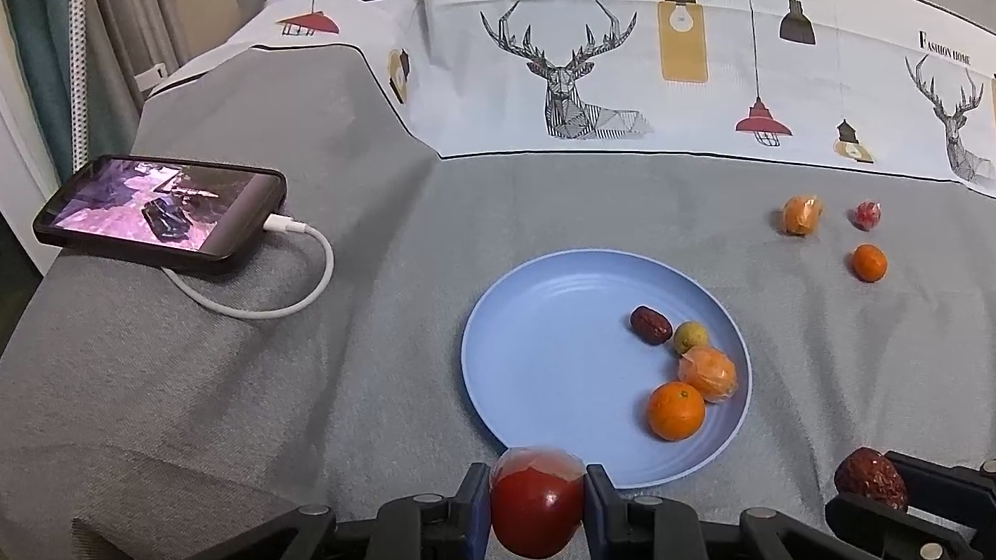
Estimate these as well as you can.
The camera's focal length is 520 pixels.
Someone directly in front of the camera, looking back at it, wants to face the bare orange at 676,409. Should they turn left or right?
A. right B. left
B.
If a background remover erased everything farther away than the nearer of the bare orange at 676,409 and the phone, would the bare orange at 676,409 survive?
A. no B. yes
A.
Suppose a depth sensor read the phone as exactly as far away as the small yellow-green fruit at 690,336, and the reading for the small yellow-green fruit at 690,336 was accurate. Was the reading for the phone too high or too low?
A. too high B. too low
A.
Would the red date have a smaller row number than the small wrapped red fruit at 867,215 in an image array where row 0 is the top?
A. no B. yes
A.
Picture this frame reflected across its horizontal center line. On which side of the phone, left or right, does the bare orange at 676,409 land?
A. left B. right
B.
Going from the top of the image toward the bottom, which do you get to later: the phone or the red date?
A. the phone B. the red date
B.
